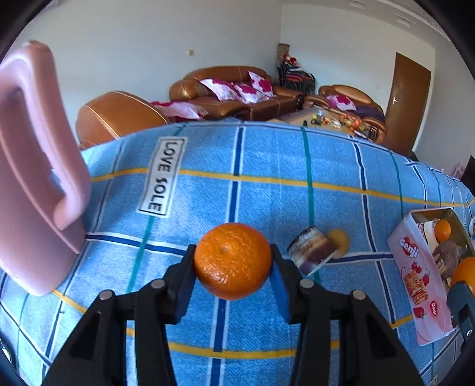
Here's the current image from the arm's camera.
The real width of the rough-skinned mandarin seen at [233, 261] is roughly 4.4 cm.
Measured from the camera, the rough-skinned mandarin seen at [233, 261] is 9.0 cm away.
